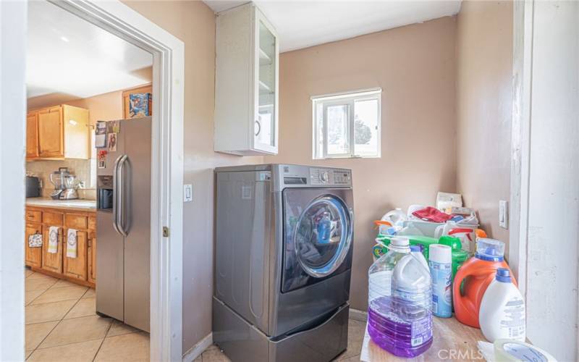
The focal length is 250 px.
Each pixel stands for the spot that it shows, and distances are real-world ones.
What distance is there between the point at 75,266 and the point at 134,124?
199 centimetres

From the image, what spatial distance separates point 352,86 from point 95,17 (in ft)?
6.12

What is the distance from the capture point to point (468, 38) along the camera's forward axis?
1646mm

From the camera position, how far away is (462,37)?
1809mm

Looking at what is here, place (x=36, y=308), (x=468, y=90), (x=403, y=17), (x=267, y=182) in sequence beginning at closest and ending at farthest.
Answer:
(x=267, y=182) → (x=468, y=90) → (x=403, y=17) → (x=36, y=308)

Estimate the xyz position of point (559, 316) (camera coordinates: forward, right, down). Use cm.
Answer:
(82, 88, 44)

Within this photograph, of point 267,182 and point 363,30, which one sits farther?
point 363,30

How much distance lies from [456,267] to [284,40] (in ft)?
7.31

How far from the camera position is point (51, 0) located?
1.00m

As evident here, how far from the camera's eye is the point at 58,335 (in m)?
2.01

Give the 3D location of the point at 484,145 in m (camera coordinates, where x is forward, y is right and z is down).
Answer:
(1.33, 1.02, -0.19)

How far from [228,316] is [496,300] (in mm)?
1529

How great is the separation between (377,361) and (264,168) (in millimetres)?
996

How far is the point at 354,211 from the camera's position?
7.58 feet

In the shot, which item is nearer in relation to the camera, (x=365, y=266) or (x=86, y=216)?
(x=365, y=266)

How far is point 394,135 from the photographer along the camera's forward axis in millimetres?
2182

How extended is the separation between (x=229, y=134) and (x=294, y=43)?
47.3 inches

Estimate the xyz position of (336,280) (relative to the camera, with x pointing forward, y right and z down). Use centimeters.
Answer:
(168, 31, 66)

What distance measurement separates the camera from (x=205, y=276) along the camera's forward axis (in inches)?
72.6

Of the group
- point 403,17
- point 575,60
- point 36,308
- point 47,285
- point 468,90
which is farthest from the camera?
point 47,285

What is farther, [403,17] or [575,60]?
[403,17]

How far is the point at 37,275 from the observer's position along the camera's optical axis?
125 inches

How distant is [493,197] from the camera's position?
117 cm
